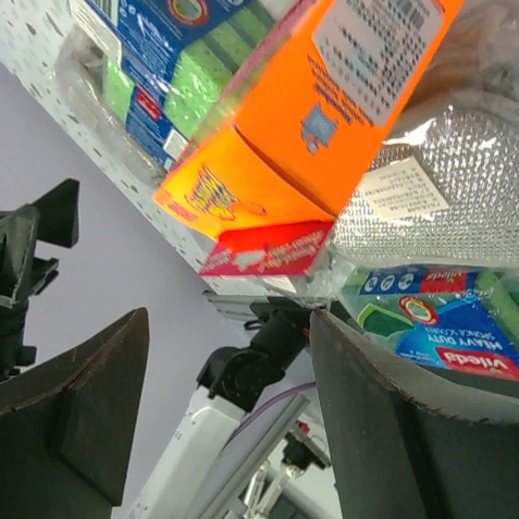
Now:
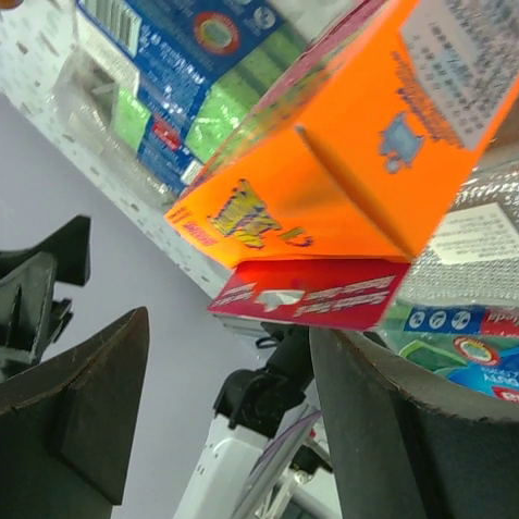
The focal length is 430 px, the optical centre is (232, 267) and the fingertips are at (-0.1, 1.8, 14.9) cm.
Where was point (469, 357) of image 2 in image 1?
[414, 317]
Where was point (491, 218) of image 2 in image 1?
[411, 171]
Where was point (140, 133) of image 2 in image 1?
[127, 104]
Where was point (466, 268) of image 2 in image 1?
[400, 224]
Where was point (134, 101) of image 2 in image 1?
[120, 72]
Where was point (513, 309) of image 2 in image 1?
[446, 267]
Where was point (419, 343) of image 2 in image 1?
[372, 306]
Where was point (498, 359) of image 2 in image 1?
[437, 317]
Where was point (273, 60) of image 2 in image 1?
[239, 34]
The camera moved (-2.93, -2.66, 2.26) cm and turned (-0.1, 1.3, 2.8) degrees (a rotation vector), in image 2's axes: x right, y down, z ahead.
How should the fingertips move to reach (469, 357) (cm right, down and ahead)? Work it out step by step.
Same point in image 1: (414, 317)
Lens distortion: small
Corrected for the turn = (414, 317) rotated by (0.1, -1.3, -2.8) degrees = (405, 307)
Disparity in x = 405 − 469 = -64 px
Pixels from centre = 405 − 232 = 173 px
Depth = (focal length × move right − pixels from centre × move ahead) / disparity = (430 × (-2.93) − 173 × 2.26) / (-64) = (-1259.9 − 390.98) / (-64) = -1650.88 / (-64) = 25.8 cm
Right of the camera ≈ 14.4 cm
Down from the camera ≈ 5.4 cm
From the fingertips = (right, down, depth) − fingertips = (14.4, 5.4, 25.8) − (-0.1, 1.8, 14.9) = (14.5, 3.6, 10.9) cm
Is that point where the fingertips would close? no
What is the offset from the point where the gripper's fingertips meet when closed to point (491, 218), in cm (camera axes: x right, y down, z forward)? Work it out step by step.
Same point in image 1: (411, 171)
Lens distortion: small
Corrected for the turn = (411, 171) rotated by (0.1, -1.3, -2.8) degrees = (395, 163)
Disparity in x = 395 − 491 = -96 px
Pixels from centre = 395 − 232 = 163 px
Depth = (focal length × move right − pixels from centre × move ahead) / disparity = (430 × (-2.93) − 163 × 2.26) / (-96) = (-1259.9 − 368.38) / (-96) = -1628.28 / (-96) = 17.0 cm
Right of the camera ≈ 10.4 cm
Down from the camera ≈ -2.0 cm
From the fingertips = (right, down, depth) − fingertips = (10.4, -2.0, 17.0) − (-0.1, 1.8, 14.9) = (10.5, -3.8, 2.1) cm
Is that point where the fingertips would close? no
